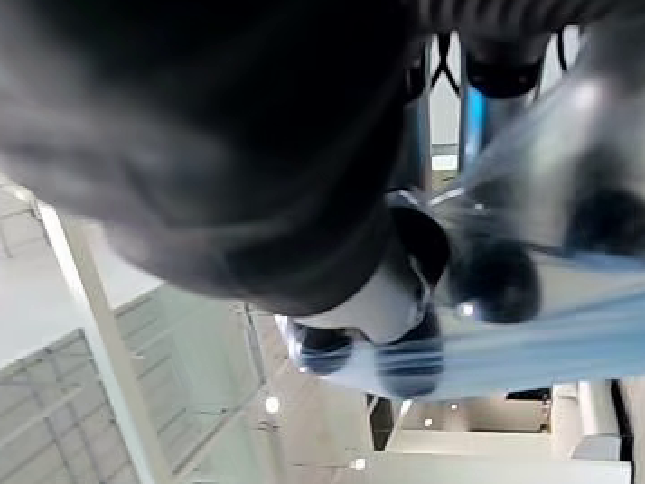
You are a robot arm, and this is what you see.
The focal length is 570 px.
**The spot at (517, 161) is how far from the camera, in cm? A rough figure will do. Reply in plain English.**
The distance between the lens and the spot at (517, 161) is 12 cm.

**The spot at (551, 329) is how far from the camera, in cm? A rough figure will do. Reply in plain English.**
The distance between the lens and the spot at (551, 329) is 12 cm.

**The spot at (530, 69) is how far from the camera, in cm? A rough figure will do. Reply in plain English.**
The distance between the lens and the spot at (530, 69) is 11 cm.

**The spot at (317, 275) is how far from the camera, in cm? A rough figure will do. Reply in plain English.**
The distance between the lens and the spot at (317, 275) is 7 cm.

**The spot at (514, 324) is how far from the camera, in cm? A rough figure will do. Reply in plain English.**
The distance between the lens and the spot at (514, 324) is 12 cm.

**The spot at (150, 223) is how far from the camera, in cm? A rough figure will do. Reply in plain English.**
The distance between the lens and the spot at (150, 223) is 6 cm.

